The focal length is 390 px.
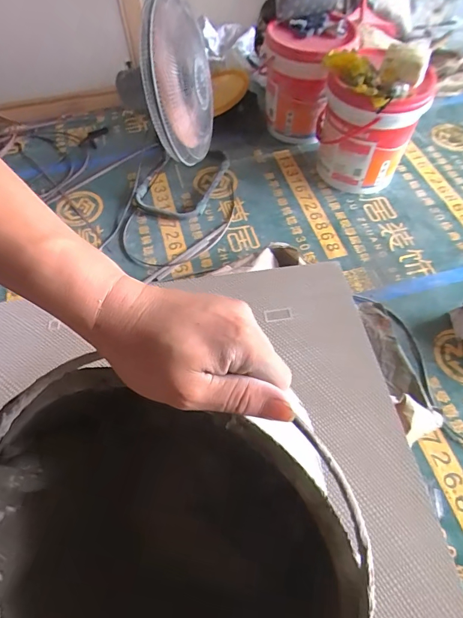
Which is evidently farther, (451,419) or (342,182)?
(342,182)

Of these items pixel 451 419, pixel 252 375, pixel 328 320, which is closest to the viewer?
pixel 252 375

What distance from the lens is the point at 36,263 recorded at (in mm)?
217

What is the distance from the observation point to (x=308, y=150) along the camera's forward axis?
150.6cm

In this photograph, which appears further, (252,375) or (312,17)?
(312,17)

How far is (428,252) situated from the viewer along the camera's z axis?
126.8 cm

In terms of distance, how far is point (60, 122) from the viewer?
1576 mm

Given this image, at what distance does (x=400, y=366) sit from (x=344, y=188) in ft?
2.334

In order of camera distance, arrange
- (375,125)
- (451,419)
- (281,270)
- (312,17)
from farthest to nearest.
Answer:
(312,17) > (375,125) > (451,419) > (281,270)

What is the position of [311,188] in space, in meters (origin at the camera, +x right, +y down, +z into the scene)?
(0.303, -0.458, 1.466)

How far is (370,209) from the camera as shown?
137.9cm

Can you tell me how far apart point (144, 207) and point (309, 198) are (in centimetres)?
59.2

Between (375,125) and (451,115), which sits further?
(451,115)

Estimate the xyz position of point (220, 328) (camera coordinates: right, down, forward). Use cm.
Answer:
(-0.6, 1.1, 22.1)

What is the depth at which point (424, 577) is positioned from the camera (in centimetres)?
49.1

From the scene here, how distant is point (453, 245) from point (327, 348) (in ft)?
2.967

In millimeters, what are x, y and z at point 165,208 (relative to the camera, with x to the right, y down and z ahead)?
(-227, -343, 1324)

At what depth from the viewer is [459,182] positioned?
1.510 meters

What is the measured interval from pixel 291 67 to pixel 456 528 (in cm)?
142.3

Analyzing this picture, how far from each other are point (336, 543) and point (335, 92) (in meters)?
1.286

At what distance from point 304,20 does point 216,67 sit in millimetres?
398

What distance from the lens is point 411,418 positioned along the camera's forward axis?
34.45 inches

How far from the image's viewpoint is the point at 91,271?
229 mm
